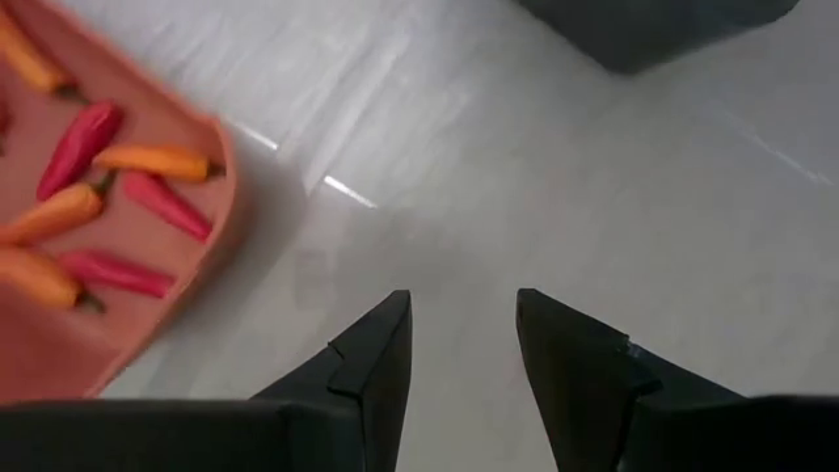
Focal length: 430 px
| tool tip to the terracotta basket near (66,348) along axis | 74 mm |
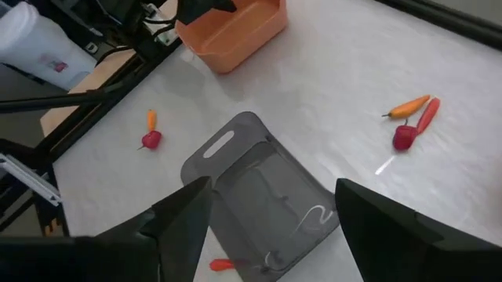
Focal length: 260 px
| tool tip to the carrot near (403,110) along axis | 251 mm |
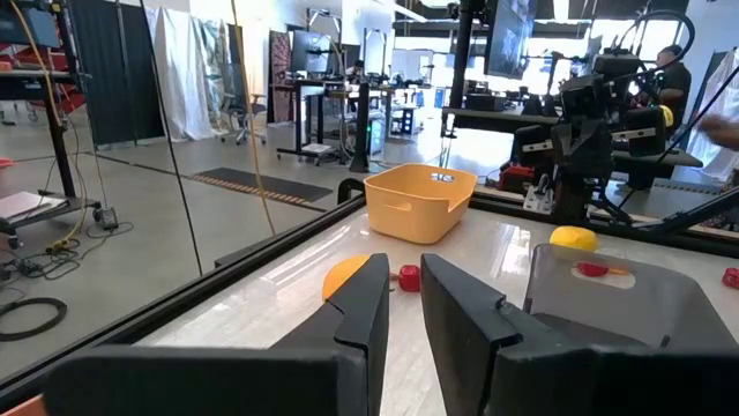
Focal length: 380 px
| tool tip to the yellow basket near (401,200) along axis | 432 mm |
